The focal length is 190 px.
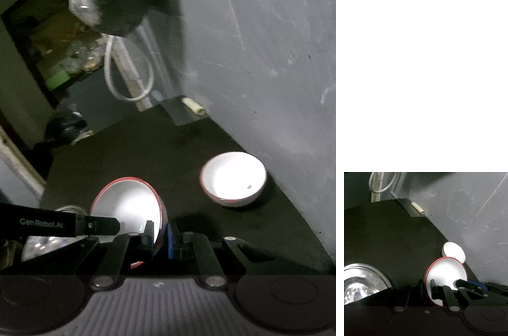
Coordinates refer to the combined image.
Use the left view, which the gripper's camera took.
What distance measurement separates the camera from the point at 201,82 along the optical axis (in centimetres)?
36.2

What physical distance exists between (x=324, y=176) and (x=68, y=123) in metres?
1.78

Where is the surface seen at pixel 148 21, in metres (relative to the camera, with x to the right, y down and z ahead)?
(-0.055, -0.450, 0.462)

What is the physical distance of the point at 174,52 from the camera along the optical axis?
0.42m

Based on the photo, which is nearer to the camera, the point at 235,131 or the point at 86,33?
the point at 235,131

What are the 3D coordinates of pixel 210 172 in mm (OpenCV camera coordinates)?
(57, 6, 257)

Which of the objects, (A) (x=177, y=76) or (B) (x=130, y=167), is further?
(A) (x=177, y=76)

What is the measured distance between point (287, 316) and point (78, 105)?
4.077 feet

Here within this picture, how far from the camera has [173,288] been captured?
0.163ft

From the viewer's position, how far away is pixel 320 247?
0.16 metres

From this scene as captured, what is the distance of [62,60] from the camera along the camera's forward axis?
1463 mm

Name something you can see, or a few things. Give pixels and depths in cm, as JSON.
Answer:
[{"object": "cream roll", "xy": [193, 106], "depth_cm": 44.9}]

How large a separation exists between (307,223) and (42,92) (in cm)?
215.3

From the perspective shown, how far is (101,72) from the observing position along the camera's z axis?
3.231 ft

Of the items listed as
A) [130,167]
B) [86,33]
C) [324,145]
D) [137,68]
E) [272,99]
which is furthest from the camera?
[86,33]

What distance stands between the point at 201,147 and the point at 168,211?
0.476ft

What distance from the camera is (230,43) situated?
0.19 meters

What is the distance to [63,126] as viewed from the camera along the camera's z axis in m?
1.52
